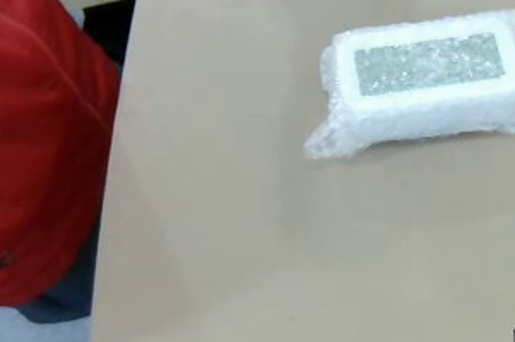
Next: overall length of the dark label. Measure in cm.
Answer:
Roughly 10.8 cm
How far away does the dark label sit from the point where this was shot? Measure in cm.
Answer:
Roughly 44.6 cm
